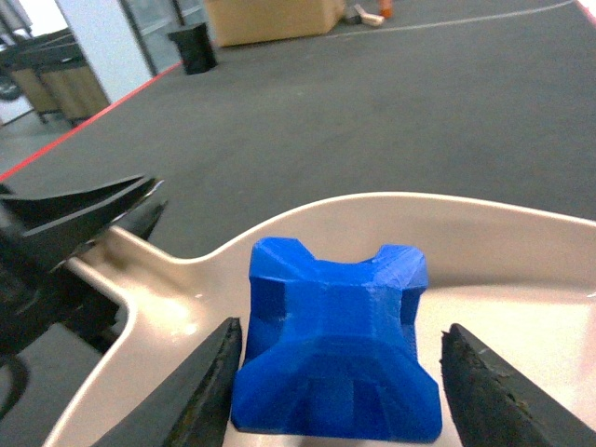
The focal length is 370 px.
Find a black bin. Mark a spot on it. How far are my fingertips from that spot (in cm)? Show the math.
Where the fingertips would meet: pixel (338, 314), depth ≈ 10.1 cm
Black bin: pixel (193, 47), depth ≈ 129.9 cm
Forward = object depth − fingertip depth = 129.9 − 10.1 = 119.8 cm
Right of the fingertips ≈ -40.7 cm
Down from the fingertips ≈ -67.2 cm
Distance = √(forward² + right² + down²) = √(119.8² + (-40.7)² + (-67.2)²) = 143.3 cm
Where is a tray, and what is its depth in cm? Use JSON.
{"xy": [521, 271], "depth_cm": 18.6}
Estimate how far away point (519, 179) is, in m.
0.485
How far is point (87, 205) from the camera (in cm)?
20.3
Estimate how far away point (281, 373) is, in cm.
7.7
